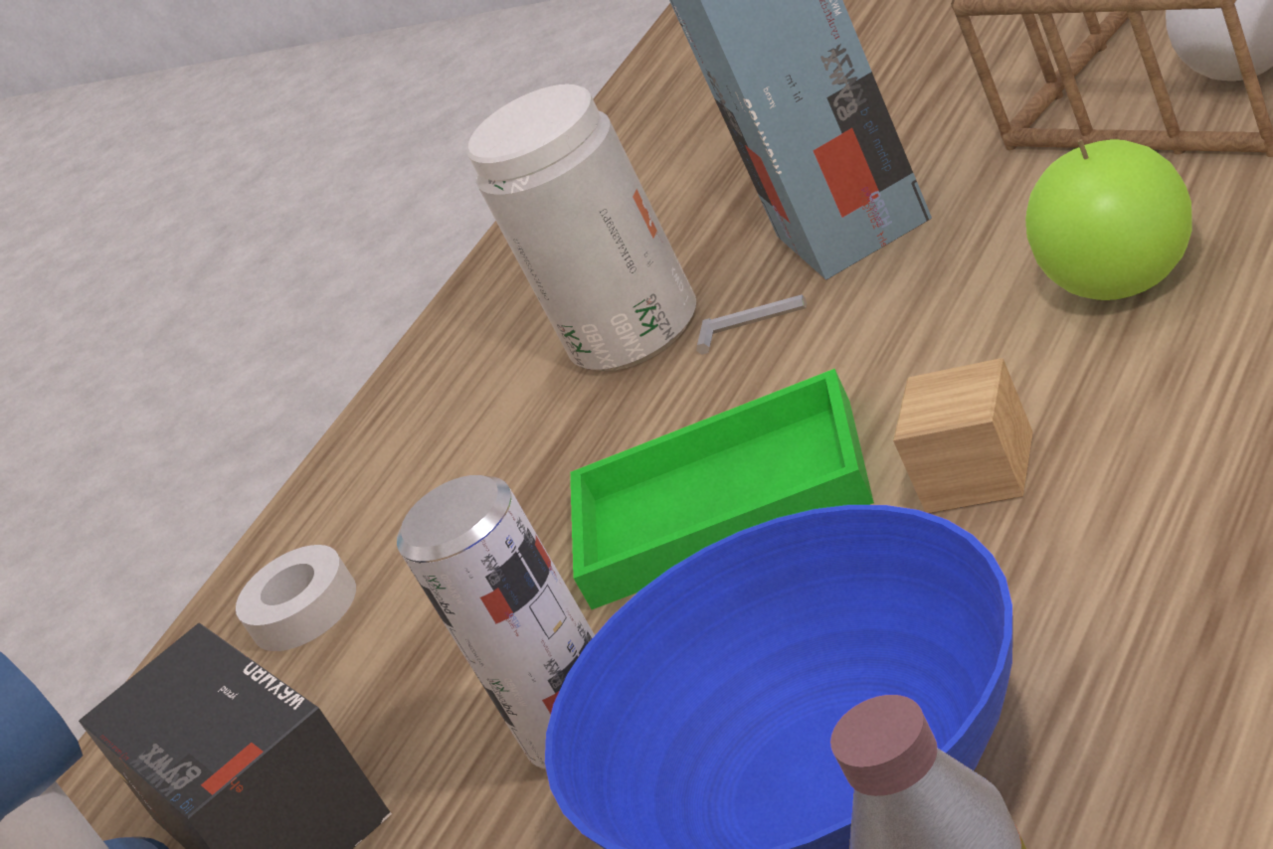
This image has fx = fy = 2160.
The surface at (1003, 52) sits 132.5 cm from the camera.
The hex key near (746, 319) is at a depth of 119.0 cm.
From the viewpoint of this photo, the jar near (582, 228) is 115.7 cm away.
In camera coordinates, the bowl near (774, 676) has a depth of 92.2 cm.
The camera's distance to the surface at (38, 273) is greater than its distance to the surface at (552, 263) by 300.6 cm.
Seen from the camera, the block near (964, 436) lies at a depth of 95.7 cm.
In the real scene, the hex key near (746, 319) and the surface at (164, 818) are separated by 41.3 cm, point to point.
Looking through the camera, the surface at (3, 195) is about 464.2 cm away.
